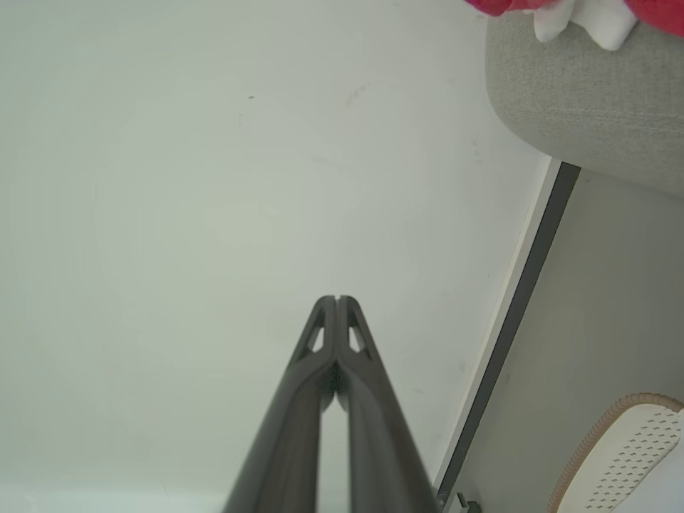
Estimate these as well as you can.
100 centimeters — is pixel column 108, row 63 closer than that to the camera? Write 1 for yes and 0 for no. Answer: 1
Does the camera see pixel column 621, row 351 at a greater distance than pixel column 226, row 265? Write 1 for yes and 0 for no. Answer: 0
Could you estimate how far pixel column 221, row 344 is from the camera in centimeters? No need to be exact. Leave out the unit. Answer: 74
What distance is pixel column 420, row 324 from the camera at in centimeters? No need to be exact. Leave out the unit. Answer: 75
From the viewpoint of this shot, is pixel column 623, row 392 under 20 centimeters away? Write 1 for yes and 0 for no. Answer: 0
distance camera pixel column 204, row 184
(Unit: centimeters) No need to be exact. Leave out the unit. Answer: 61
